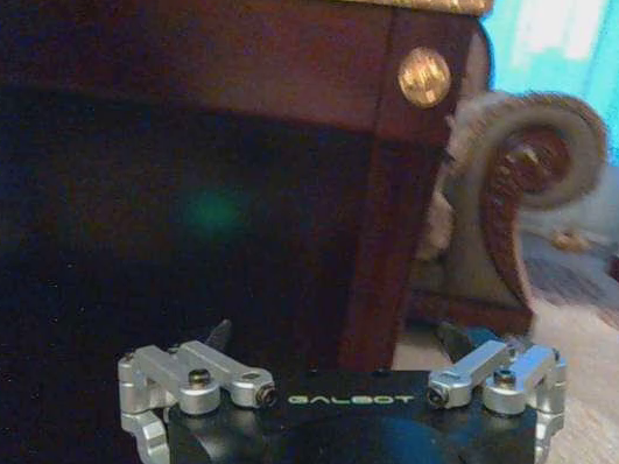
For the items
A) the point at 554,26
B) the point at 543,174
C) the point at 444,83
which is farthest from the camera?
the point at 554,26

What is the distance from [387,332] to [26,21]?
0.469m

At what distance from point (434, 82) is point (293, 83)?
12.2 cm

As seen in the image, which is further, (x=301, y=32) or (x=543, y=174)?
(x=543, y=174)

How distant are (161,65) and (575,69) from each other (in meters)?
2.463

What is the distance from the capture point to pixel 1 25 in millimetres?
429

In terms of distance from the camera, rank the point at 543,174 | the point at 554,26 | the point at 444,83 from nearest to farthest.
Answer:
the point at 444,83 → the point at 543,174 → the point at 554,26

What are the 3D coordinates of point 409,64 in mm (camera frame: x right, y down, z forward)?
(84, -140, 379)

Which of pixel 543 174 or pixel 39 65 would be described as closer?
pixel 39 65

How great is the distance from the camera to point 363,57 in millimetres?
385

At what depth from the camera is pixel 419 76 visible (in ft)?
1.247

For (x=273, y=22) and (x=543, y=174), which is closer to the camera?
(x=273, y=22)

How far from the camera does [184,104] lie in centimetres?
42.6

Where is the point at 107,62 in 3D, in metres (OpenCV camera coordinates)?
(-0.188, -0.159, 0.422)

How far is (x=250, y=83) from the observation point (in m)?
0.410

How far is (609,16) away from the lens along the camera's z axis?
7.088 feet

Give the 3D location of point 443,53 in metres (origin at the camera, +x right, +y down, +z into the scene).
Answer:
(0.111, -0.148, 0.373)

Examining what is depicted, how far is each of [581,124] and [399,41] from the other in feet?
2.411

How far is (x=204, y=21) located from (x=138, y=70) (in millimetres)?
79

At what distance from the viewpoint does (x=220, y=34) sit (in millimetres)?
399

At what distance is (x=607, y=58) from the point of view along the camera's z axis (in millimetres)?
2216

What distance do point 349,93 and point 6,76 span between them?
1.120ft

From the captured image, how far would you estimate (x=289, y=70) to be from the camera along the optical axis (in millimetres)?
400
